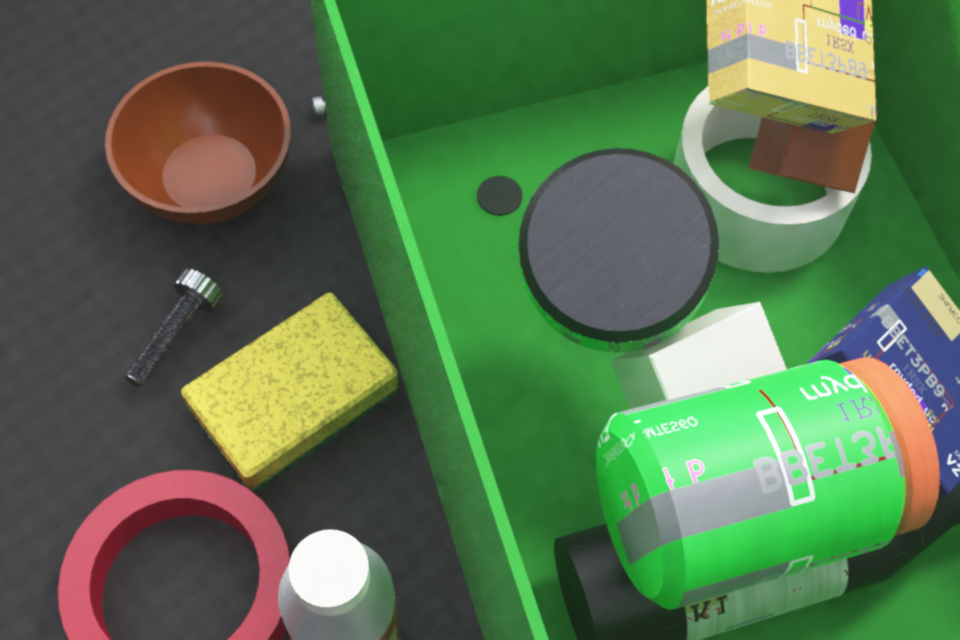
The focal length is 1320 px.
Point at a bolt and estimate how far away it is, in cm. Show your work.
Position in the image: (191, 299)
Edge pixels: (130, 381), (207, 278)
Size in pixels = sqrt((207 - 130)**2 + (381 - 278)**2) = 129 px
True size ~ 6.4 cm
Distance = focal length * true size / size in pixels = 1320 * 6.4 / 129 = 65.5 cm
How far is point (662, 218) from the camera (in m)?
0.559
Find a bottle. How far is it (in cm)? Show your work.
Position in the image: (337, 591)
Edge pixels: (280, 584), (392, 584)
Size in pixels = 392 - 280 = 112 px
True size ~ 4.5 cm
Distance = focal length * true size / size in pixels = 1320 * 4.5 / 112 = 53.0 cm
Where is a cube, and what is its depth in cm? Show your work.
Position in the image: (812, 153)
Edge pixels: (758, 132), (864, 157)
Size in pixels = sqrt((864 - 758)**2 + (157 - 132)**2) = 109 px
True size ~ 5.4 cm
Distance = focal length * true size / size in pixels = 1320 * 5.4 / 109 = 65.4 cm
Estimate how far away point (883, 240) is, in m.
0.708
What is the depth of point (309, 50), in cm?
76.5
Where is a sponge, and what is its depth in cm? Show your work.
Position in the image: (291, 391)
Edge pixels: (214, 443), (368, 336)
Size in pixels = sqrt((368 - 214)**2 + (443 - 336)**2) = 188 px
True size ~ 9.1 cm
Distance = focal length * true size / size in pixels = 1320 * 9.1 / 188 = 63.9 cm
